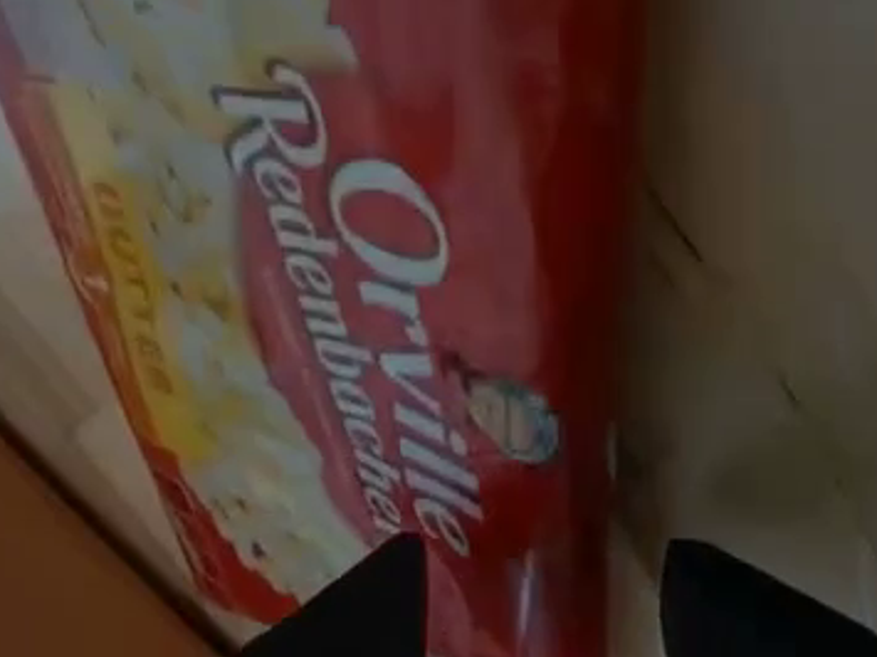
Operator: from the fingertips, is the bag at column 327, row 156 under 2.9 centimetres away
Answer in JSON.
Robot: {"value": false}
